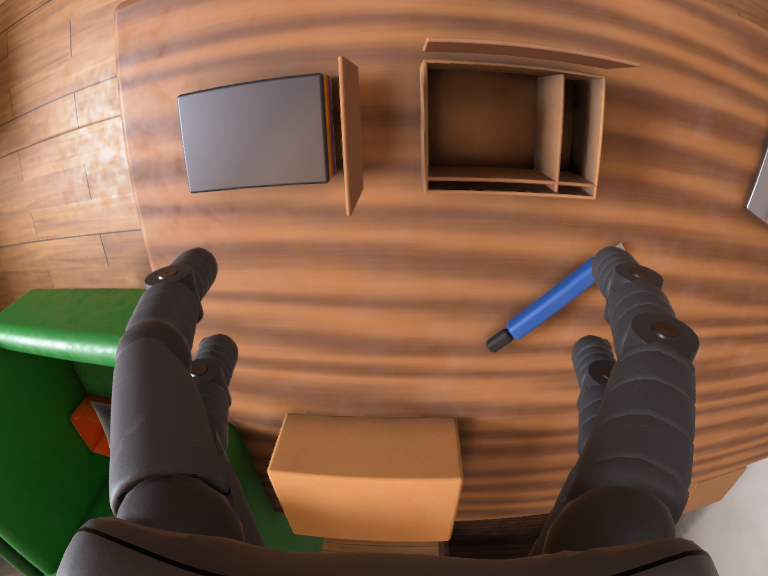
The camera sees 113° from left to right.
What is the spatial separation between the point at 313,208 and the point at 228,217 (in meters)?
0.09

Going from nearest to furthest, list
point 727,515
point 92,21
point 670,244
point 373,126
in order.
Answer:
1. point 373,126
2. point 670,244
3. point 92,21
4. point 727,515

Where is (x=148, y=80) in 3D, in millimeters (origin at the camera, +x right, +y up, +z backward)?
(-231, 204, -297)

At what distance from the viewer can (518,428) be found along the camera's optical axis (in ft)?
1.56

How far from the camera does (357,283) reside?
38.8 centimetres

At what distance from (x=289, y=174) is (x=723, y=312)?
1.795 feet

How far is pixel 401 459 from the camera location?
1.341 ft

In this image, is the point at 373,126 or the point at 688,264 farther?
the point at 688,264

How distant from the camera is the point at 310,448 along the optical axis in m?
0.42

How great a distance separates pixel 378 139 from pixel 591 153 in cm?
18.0

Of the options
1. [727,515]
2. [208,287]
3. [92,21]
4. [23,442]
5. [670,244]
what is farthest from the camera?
[727,515]

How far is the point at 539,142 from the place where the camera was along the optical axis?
300 mm

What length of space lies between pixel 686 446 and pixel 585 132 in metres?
0.30

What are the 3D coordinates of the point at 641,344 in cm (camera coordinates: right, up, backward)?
(5.3, -1.2, -6.7)

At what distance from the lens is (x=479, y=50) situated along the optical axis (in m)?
0.22

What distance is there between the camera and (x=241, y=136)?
287 mm

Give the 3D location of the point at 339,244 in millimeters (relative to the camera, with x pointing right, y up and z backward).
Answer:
(-43, 42, -370)

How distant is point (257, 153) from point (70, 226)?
1.37 m

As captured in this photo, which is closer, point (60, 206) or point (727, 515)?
point (60, 206)

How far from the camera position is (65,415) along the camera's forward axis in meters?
0.90

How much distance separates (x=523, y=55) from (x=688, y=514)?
3146mm

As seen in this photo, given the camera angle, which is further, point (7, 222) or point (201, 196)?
point (7, 222)

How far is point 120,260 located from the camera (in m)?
1.18
